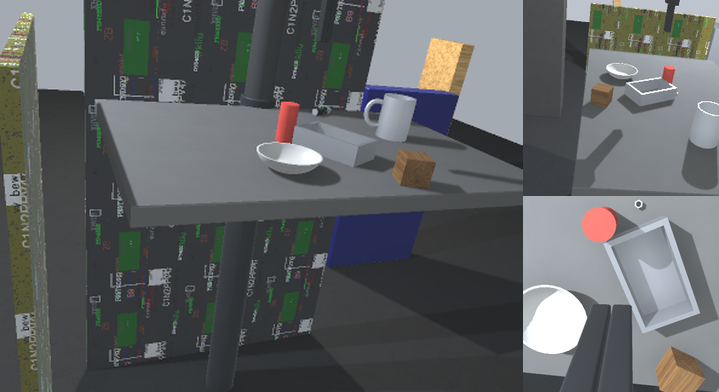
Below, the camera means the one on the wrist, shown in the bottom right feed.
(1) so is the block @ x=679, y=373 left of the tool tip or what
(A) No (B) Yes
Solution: (A) No
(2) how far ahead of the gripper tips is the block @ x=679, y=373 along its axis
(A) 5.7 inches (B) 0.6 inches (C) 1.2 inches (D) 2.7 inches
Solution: (A) 5.7 inches
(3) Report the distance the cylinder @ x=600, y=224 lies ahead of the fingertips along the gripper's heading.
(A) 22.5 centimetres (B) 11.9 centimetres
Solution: (B) 11.9 centimetres
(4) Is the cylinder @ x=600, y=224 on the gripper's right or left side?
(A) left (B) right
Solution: (A) left
